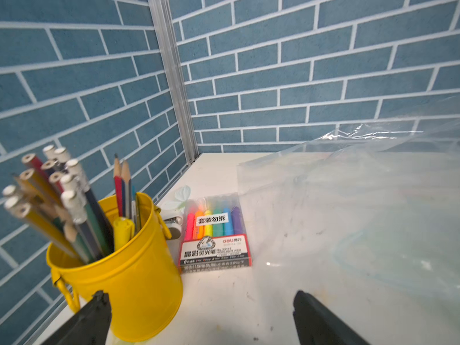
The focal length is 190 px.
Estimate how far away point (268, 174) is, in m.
0.395
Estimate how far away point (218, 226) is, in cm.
29.1
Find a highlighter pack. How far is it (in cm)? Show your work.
Position in the image: (214, 241)
Edge pixels: (180, 237), (245, 229)
Span in pixels = sqrt((245 - 180)**2 + (237 - 229)**2) = 65 px
Physical span ~ 9.5 cm
Depth = focal length * physical span / span in pixels = 190 * 9.5 / 65 = 27.8 cm
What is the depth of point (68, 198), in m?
0.109
